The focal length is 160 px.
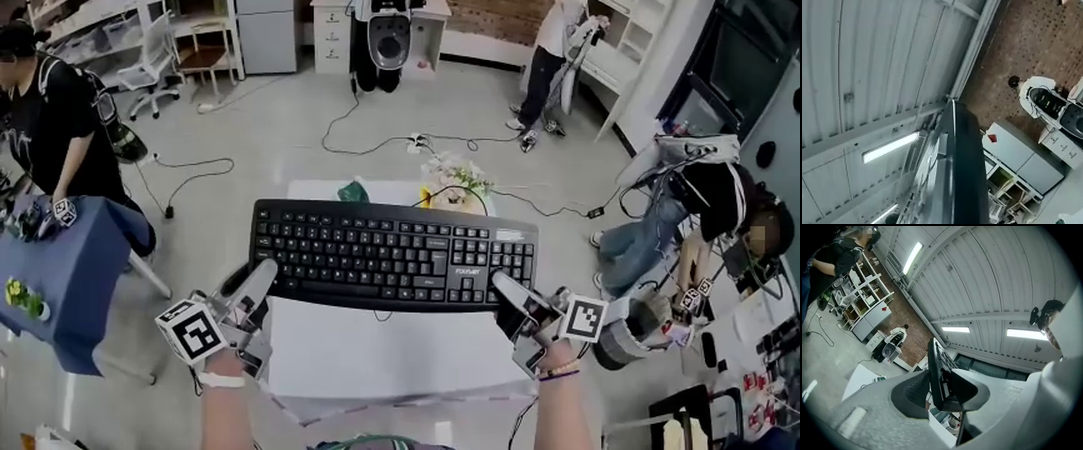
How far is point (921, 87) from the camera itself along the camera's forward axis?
120.42 inches

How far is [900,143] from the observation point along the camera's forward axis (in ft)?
8.96

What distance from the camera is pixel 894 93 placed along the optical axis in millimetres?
2558

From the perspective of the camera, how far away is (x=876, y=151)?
90.99 inches

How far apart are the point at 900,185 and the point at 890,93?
308.6 cm

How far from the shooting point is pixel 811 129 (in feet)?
5.29

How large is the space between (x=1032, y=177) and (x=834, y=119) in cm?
324.5

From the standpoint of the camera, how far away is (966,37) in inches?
131.56

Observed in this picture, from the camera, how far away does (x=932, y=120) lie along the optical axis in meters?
3.87

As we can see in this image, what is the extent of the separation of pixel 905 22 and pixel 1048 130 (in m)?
2.57

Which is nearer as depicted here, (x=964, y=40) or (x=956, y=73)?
(x=964, y=40)

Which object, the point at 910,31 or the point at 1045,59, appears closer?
the point at 910,31

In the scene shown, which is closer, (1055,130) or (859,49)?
(859,49)

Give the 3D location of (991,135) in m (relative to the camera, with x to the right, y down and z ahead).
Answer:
(0.889, 0.390, 2.829)

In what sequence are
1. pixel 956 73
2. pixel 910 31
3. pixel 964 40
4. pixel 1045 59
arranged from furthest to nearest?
pixel 956 73
pixel 964 40
pixel 1045 59
pixel 910 31

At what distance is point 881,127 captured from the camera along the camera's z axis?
96.71 inches

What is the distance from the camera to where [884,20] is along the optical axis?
180.9 cm

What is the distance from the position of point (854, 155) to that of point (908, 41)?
201.0 centimetres

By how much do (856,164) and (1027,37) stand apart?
3802mm

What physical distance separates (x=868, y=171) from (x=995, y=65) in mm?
3351

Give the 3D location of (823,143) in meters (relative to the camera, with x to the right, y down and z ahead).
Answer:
(-1.575, 0.338, 1.782)

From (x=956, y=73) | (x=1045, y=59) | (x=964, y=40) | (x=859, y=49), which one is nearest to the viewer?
(x=859, y=49)

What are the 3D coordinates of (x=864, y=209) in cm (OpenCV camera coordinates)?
(-212.7, 254.7, 342.9)
